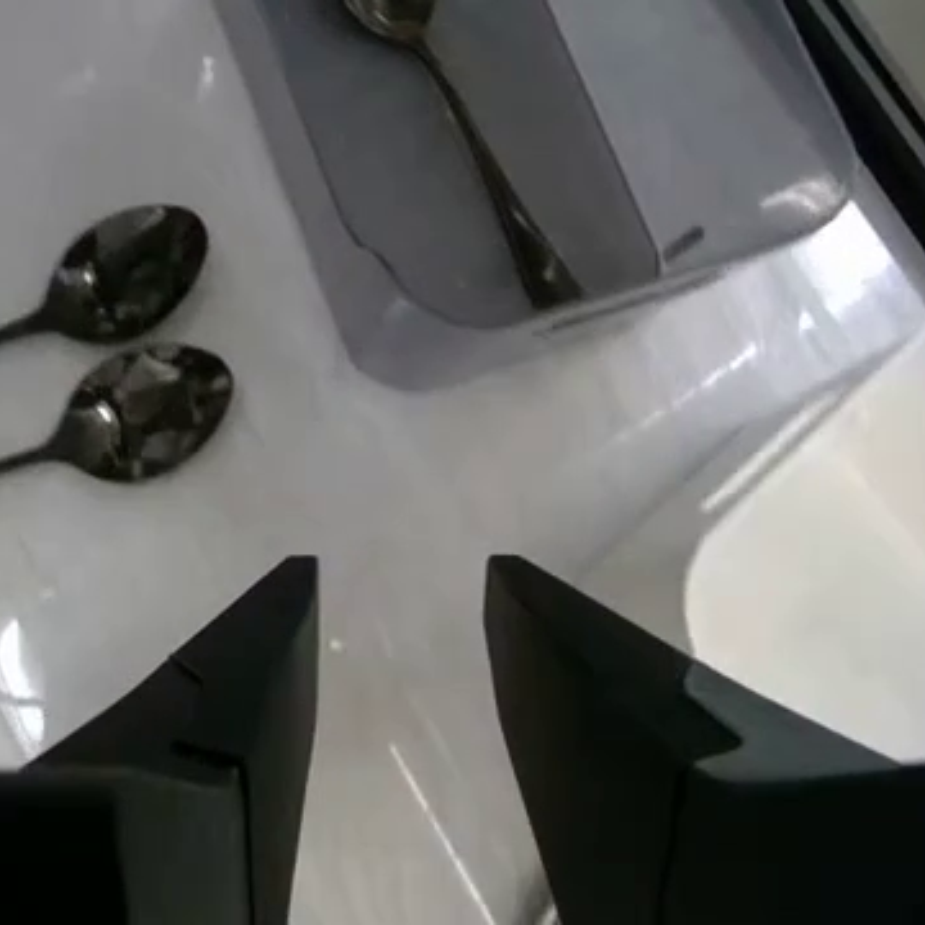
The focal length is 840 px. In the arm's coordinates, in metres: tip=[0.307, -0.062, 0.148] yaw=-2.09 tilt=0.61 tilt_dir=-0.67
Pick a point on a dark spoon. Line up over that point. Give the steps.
Dark spoon: at (517, 227)
Where the gripper would land: (326, 641)
Offset right in the image ~ 0.066 m
Offset up in the image ~ 0.141 m
Image right, in the arm's axes = (cos(yaw), sin(yaw)) = (cos(-2.09), sin(-2.09)) = (-0.496, -0.868)
Image up, in the arm's axes = (-sin(yaw), cos(yaw)) = (0.868, -0.496)
Move = offset right * image right + offset up * image up = 0.066 * (-0.496, -0.868) + 0.141 * (0.868, -0.496) = (0.090, -0.127) m
New position = tip + move = (0.307, -0.062) + (0.090, -0.127) = (0.397, -0.189) m
Distance to move = sqrt(0.090**2 + (-0.127)**2) = 0.156 m
Lined up before the move (within 0.02 m)? 0.156 >= 0.02, so no
